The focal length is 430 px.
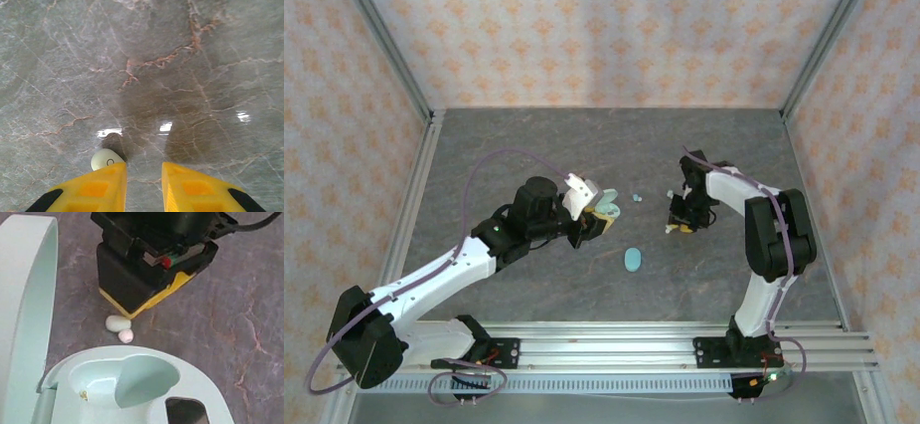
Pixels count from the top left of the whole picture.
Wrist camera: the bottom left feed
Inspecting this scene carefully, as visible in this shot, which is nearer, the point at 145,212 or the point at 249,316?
the point at 145,212

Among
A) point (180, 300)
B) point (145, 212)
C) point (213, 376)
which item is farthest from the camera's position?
point (180, 300)

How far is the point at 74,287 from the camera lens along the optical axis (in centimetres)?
39.4

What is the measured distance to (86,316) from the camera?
377mm

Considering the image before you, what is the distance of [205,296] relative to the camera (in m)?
0.417

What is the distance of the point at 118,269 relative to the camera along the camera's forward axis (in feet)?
1.029

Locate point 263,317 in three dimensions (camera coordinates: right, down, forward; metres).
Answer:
(0.116, -0.001, 0.415)

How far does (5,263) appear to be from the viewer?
0.218 feet

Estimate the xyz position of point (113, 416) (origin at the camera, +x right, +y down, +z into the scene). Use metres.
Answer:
(-0.006, 0.019, 0.084)

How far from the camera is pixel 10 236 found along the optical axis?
0.235 ft

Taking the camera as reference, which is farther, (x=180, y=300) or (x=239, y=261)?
(x=239, y=261)

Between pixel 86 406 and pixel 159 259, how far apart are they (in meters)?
0.207

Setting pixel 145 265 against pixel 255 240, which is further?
pixel 255 240

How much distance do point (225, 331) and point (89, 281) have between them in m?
0.134

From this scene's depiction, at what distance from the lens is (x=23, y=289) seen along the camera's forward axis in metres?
0.063

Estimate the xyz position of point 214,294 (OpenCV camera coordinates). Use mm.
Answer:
(70, -23, 421)

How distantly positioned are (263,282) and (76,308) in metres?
0.194

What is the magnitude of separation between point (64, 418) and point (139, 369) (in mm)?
28

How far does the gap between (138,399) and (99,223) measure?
21.3cm

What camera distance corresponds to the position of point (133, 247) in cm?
28.7

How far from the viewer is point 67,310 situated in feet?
1.238

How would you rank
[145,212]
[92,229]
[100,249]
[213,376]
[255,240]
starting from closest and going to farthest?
[145,212]
[100,249]
[213,376]
[92,229]
[255,240]

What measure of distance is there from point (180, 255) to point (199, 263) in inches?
1.60
